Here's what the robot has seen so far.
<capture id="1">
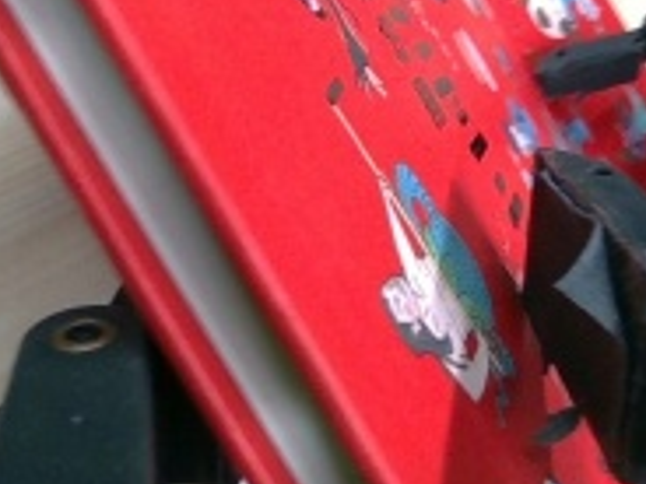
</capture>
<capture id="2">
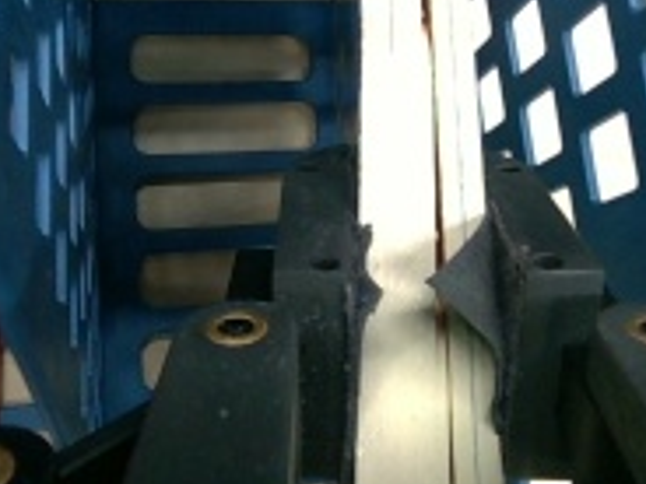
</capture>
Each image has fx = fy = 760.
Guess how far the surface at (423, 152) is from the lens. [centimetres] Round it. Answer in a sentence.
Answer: The surface at (423, 152) is at a depth of 9 centimetres.
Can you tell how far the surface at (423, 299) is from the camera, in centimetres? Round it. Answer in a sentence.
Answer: From where the picture was taken, the surface at (423, 299) is about 9 centimetres away.
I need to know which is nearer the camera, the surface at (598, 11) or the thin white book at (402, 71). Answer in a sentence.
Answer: Between the surface at (598, 11) and the thin white book at (402, 71), the one that comes first in depth is the thin white book at (402, 71).
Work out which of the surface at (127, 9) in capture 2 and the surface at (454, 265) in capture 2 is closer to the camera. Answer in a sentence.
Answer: In the comparison between the surface at (127, 9) in capture 2 and the surface at (454, 265) in capture 2, the closer to the camera is the surface at (454, 265) in capture 2.
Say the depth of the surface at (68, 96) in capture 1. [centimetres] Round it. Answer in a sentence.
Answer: The depth of the surface at (68, 96) in capture 1 is 7 centimetres.
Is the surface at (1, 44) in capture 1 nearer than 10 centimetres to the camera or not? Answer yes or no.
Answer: Yes
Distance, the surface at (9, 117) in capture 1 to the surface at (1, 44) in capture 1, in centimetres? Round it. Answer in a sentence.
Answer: The segment joining the surface at (9, 117) in capture 1 and the surface at (1, 44) in capture 1 has a length of 15 centimetres.
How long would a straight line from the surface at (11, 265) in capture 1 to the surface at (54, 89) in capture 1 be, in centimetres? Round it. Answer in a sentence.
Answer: Measured point to point, the surface at (11, 265) in capture 1 and the surface at (54, 89) in capture 1 are 14 centimetres apart.
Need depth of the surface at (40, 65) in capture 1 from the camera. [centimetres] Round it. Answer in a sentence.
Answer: The camera sees the surface at (40, 65) in capture 1 at a depth of 7 centimetres.
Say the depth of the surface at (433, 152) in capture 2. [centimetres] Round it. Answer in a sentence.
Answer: The distance between the camera and the surface at (433, 152) in capture 2 comes out to 9 centimetres.
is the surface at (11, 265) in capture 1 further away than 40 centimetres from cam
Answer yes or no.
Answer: No
